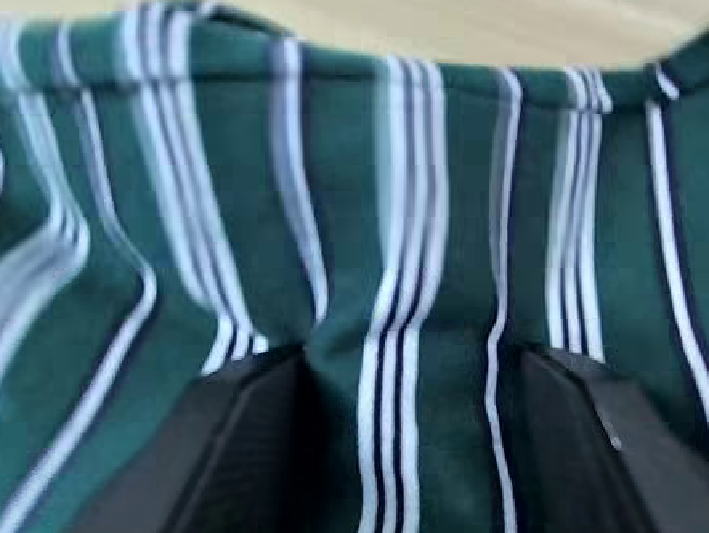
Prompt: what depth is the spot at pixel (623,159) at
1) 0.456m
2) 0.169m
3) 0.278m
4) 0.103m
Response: 4

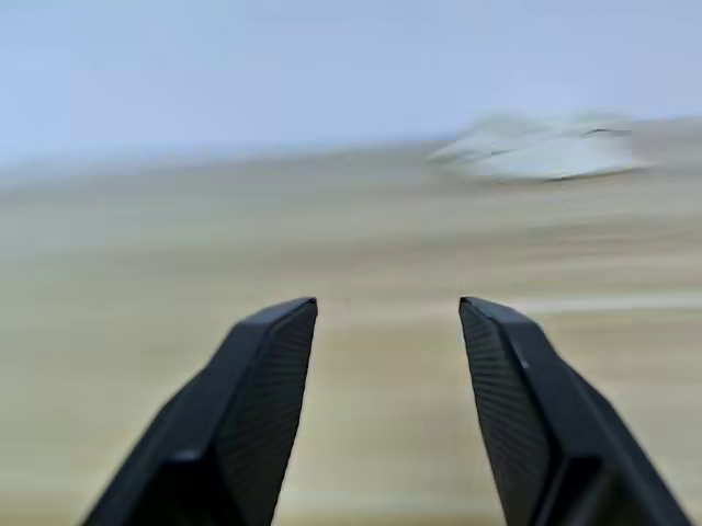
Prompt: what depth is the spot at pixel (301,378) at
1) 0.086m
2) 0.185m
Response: 1

